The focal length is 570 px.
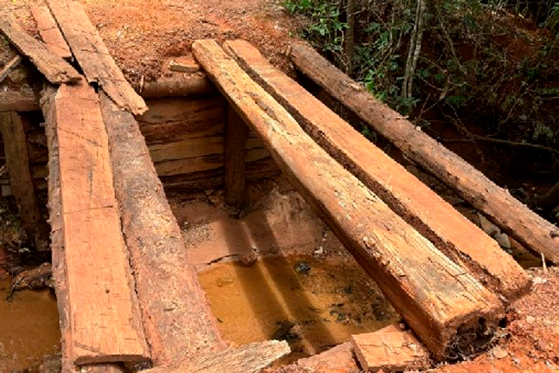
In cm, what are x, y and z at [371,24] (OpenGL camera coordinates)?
(104, 183, -642)

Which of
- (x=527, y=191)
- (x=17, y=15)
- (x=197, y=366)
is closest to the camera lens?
(x=197, y=366)

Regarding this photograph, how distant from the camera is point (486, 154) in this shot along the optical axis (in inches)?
289

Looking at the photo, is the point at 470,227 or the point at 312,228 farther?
the point at 312,228

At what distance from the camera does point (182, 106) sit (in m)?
5.94

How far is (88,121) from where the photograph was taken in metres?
4.03

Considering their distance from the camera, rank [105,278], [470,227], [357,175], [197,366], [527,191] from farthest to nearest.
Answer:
[527,191]
[357,175]
[470,227]
[105,278]
[197,366]

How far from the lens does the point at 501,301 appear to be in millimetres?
2616

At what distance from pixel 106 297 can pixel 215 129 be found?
4006 millimetres

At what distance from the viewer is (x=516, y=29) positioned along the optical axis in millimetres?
7219

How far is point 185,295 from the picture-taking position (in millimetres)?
2495

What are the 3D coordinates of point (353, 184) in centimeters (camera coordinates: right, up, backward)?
(44, 1, -333)

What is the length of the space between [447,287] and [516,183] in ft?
17.8

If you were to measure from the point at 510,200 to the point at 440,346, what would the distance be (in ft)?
4.72

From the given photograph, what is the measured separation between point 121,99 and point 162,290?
2331 millimetres

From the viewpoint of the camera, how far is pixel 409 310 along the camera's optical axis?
2.55m

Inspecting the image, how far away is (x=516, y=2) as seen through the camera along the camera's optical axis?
814 cm

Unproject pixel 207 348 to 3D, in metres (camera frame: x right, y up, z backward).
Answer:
(-0.29, -0.65, -2.26)

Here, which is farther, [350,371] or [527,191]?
[527,191]

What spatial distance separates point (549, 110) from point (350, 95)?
334cm

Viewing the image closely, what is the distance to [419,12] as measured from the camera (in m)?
5.63

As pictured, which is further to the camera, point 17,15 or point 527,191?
point 527,191

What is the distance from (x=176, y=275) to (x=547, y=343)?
1.64 meters
